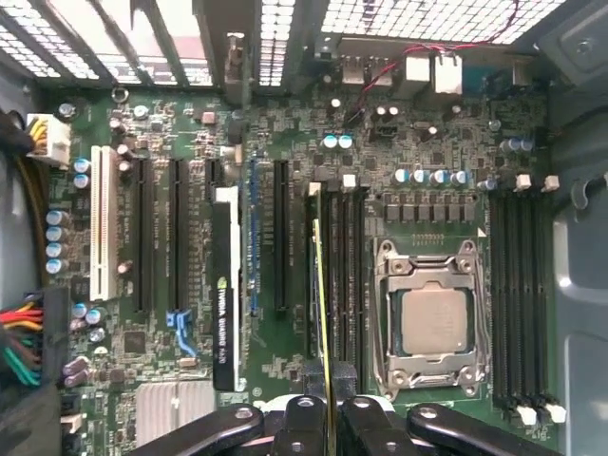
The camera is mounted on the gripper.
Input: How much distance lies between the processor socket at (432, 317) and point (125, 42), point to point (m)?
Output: 0.228 m
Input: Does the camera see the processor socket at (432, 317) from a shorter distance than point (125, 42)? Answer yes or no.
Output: no
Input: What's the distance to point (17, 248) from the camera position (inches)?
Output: 7.9 in
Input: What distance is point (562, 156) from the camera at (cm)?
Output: 25.1 cm
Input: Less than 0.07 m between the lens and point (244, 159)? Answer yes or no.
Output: no
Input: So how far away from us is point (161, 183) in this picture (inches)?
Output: 8.9 in
